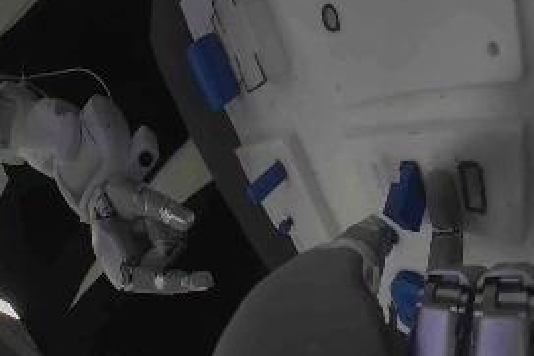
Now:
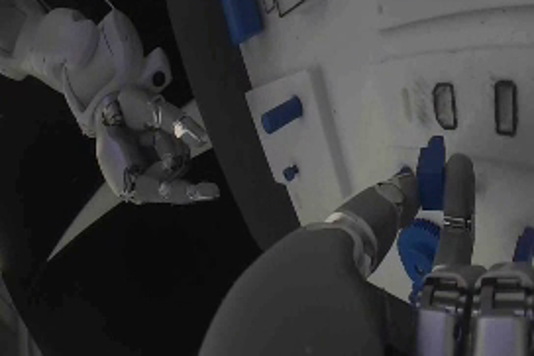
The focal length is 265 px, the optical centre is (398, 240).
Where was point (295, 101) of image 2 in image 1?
[278, 166]
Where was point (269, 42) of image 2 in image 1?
[248, 106]
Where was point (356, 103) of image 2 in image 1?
[334, 167]
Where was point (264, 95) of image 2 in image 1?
[252, 154]
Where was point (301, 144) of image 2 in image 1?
[291, 202]
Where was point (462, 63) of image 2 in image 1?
[424, 143]
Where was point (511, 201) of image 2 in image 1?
[491, 264]
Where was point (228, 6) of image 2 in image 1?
[202, 80]
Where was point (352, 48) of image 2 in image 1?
[321, 118]
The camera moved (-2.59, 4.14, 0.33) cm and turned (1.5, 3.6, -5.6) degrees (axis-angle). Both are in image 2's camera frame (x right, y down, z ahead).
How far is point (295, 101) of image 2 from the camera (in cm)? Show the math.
Same point in image 1: (278, 166)
Lens distortion: too large to triangulate
Estimated depth ≈ 21.8 cm
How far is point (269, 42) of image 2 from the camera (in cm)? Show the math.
Same point in image 1: (248, 106)
Lens distortion: too large to triangulate
Estimated depth ≈ 22.4 cm
